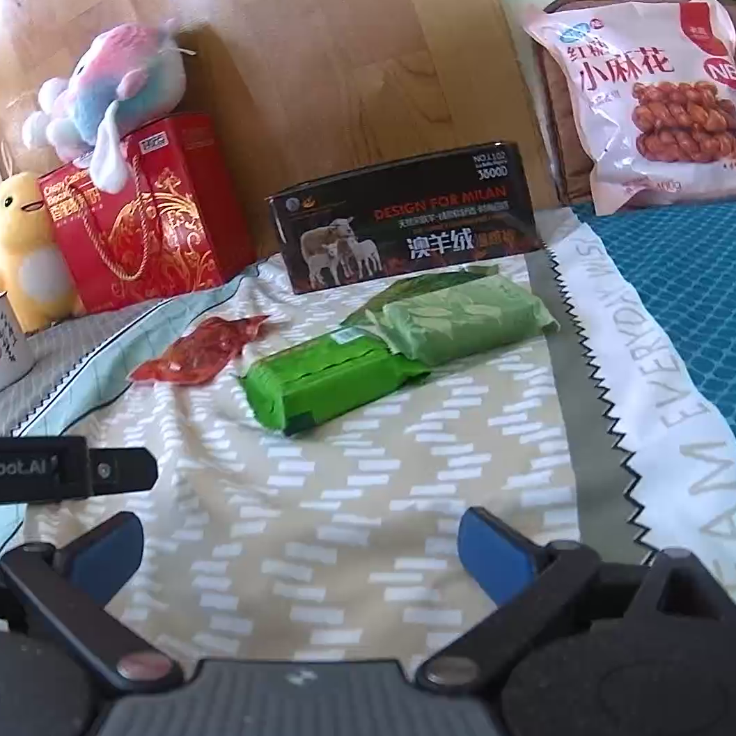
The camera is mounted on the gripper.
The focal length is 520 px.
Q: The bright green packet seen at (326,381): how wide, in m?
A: 0.067 metres
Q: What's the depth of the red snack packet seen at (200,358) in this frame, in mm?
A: 318 millimetres
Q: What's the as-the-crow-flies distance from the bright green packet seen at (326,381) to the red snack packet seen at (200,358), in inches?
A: 5.0 inches
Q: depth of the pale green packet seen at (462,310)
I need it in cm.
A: 23.0 centimetres
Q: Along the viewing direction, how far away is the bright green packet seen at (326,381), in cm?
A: 21.4 centimetres
